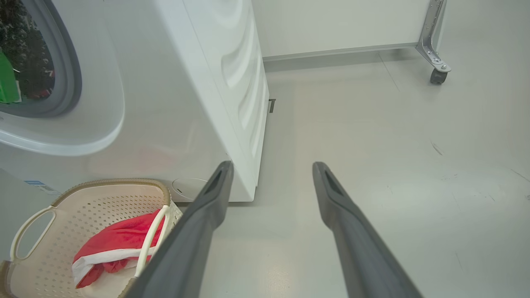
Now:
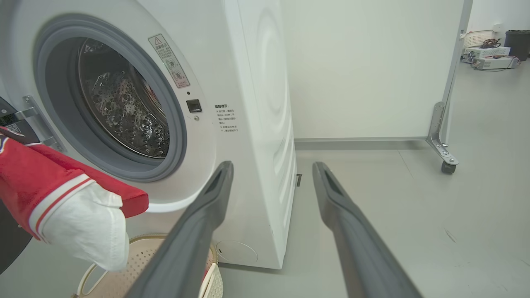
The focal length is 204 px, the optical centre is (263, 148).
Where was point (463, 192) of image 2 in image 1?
[453, 102]
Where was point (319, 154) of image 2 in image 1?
[293, 75]
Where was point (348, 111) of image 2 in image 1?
[328, 14]
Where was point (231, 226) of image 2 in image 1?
[181, 161]
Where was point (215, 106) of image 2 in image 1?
out of view
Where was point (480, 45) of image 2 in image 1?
out of view
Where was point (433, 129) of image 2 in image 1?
[425, 33]
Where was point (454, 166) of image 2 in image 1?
[445, 74]
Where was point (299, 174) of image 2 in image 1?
[272, 99]
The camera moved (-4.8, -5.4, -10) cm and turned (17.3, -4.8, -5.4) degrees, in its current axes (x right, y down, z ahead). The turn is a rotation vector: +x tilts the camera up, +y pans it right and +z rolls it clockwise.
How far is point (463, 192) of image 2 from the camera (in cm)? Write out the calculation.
Same point in image 1: (453, 102)
Lens distortion: too large to triangulate
Depth by eye ≈ 62.3 cm
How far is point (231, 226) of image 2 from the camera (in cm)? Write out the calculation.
Same point in image 1: (181, 161)
Lens distortion: small
Without the rotation = (181, 161) rotated by (-17.3, 4.8, 5.4) degrees = (192, 217)
Disparity in x = 192 - 231 = -39 px
Pixels from centre = 192 - 263 = -71 px
Depth = (focal length · move right - pixels from centre · move ahead) / disparity = (204 · (-4.8) - (-71) · (-10)) / (-39) = (-979.2 - 710) / (-39) = -1689.2 / (-39) = 43.3 cm
